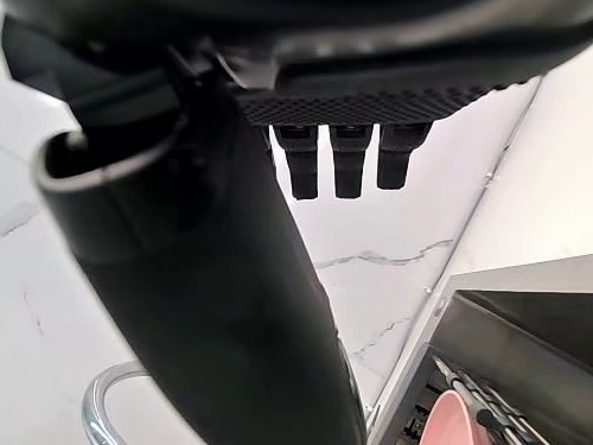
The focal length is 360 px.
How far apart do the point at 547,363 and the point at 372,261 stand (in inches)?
10.87

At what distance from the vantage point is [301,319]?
6.6 cm

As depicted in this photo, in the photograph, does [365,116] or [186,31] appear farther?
[365,116]

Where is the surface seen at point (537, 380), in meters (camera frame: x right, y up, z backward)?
(0.255, -0.168, -0.362)

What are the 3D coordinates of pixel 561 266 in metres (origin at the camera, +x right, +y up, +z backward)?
(0.150, -0.025, -0.192)

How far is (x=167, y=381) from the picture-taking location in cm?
6.5

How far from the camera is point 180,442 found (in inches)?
22.95

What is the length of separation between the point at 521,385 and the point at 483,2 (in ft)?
1.439

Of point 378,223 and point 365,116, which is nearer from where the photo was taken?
point 365,116

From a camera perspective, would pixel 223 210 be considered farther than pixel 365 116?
No

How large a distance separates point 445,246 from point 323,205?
8.35 inches

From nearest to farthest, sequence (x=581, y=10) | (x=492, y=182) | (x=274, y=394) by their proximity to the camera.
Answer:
(x=581, y=10)
(x=274, y=394)
(x=492, y=182)

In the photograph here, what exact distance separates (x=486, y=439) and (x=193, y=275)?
0.821 ft

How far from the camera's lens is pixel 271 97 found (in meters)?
0.067

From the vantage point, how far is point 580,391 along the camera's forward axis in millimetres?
349

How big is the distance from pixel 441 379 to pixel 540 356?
106 mm

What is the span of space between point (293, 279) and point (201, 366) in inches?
0.83

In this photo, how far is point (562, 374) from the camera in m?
0.354

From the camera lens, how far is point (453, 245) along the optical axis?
1.836 feet

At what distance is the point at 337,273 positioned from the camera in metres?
0.592

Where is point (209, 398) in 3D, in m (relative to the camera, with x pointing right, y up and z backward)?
(-0.016, -0.032, -0.066)

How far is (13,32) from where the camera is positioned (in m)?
0.050

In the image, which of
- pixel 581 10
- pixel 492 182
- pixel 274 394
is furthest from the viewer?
pixel 492 182
